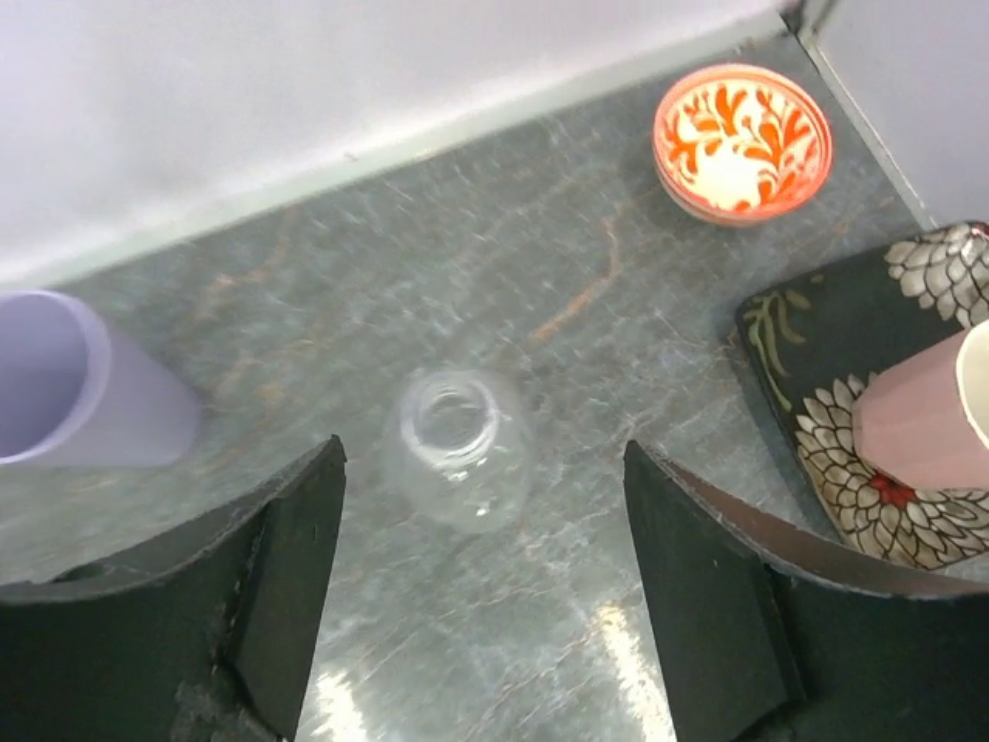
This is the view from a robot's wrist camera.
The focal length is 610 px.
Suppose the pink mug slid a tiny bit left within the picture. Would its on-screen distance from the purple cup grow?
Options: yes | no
no
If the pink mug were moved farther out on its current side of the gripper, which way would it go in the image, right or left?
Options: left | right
right
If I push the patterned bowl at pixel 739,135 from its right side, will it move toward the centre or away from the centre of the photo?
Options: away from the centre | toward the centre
toward the centre
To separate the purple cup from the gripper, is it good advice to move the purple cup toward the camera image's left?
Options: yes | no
yes
